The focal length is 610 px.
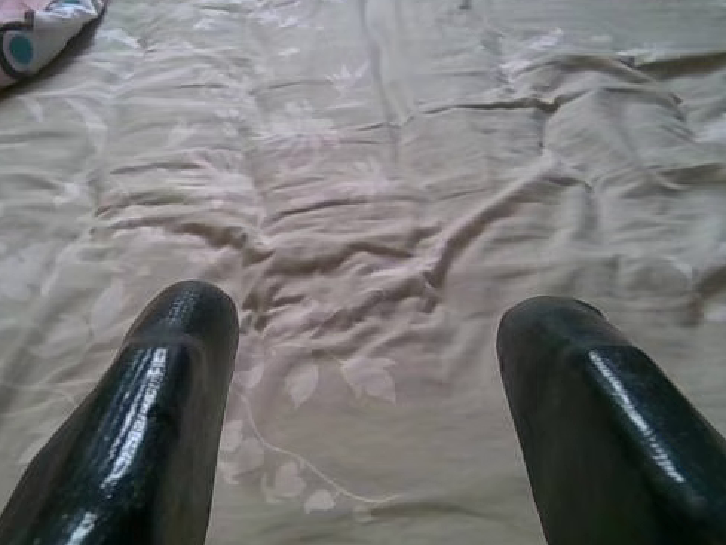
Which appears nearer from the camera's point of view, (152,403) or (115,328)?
(152,403)

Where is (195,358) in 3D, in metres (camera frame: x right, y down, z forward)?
(-0.021, 0.011, 0.074)

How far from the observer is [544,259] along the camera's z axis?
450 mm

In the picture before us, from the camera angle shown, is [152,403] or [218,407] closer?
[152,403]

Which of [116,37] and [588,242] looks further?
[116,37]

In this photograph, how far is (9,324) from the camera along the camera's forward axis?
39.7 cm

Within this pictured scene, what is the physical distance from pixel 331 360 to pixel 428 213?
16.5cm

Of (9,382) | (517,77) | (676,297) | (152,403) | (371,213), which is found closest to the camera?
(152,403)

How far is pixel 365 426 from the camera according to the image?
0.349 metres

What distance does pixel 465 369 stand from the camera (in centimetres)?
38.0

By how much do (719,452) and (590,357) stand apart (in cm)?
1.8

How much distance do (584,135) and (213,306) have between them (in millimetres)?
544

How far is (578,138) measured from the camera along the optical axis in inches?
22.28

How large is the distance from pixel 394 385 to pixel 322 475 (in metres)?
0.073

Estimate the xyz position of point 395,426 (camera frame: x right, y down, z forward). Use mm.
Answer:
(18, 90, 349)

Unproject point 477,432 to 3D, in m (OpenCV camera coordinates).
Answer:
(0.065, 0.093, 0.347)

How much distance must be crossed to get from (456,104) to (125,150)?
1.067ft

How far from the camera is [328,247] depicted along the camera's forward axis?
1.505 ft

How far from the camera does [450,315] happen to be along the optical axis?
1.349 ft

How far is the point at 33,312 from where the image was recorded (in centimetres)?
40.6

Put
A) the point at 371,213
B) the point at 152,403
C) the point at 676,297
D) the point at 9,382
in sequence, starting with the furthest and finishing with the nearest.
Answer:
the point at 371,213 → the point at 676,297 → the point at 9,382 → the point at 152,403

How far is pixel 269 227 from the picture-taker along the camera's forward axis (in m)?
0.476

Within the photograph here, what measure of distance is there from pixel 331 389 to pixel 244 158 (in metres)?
0.267
